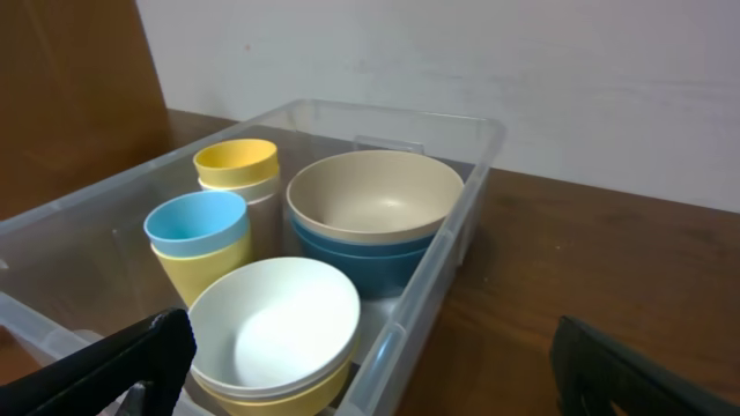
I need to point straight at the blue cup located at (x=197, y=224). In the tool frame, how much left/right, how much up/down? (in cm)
15.2 cm to the left / 8.2 cm down
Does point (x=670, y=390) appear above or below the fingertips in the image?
below
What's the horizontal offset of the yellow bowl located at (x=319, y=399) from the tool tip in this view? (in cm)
3.0 cm to the left
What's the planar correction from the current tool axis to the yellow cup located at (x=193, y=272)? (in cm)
13.3 cm to the left / 9.2 cm down
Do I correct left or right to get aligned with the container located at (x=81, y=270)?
left
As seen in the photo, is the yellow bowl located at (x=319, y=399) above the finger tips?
no
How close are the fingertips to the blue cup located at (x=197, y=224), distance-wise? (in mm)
282 mm
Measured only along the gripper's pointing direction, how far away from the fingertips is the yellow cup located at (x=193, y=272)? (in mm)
165 mm
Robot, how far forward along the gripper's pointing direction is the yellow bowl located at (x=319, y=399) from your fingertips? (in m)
0.090 m
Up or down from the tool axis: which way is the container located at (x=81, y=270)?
down
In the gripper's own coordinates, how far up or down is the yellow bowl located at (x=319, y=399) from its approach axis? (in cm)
13.5 cm down
